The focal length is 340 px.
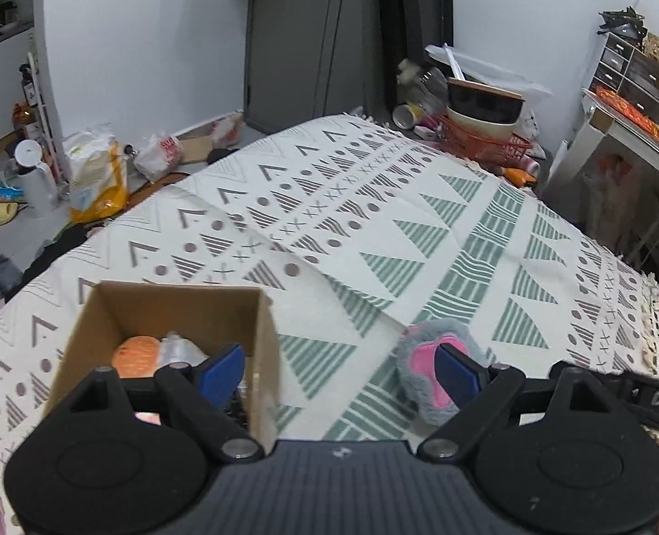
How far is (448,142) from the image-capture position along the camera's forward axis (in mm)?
631

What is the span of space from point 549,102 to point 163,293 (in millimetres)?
1046

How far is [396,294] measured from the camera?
374 millimetres

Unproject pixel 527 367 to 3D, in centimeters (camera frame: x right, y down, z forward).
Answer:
(20.7, 10.6, 30.5)

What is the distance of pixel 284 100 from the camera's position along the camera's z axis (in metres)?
1.405

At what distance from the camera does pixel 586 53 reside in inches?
23.42

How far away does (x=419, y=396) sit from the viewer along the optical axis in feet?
0.785

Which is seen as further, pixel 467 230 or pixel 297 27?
pixel 297 27

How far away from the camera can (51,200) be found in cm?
99.6

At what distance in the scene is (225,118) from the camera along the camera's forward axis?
143.9 cm

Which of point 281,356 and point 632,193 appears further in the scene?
point 632,193

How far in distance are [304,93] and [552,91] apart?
973 millimetres

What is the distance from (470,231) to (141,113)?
1286mm

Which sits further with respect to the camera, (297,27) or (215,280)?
(297,27)

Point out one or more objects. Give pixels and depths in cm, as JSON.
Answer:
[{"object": "burger toy", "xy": [135, 357], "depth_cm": 25.5}, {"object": "red basket", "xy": [487, 143], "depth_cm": 57.7}, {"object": "plush", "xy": [425, 355], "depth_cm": 25.1}, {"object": "open cardboard box", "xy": [266, 337], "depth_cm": 23.1}]

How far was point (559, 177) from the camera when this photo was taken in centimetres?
60.6

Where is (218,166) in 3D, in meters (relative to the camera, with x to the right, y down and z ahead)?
(-0.178, -0.161, 0.514)

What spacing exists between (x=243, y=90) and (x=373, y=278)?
148.6cm
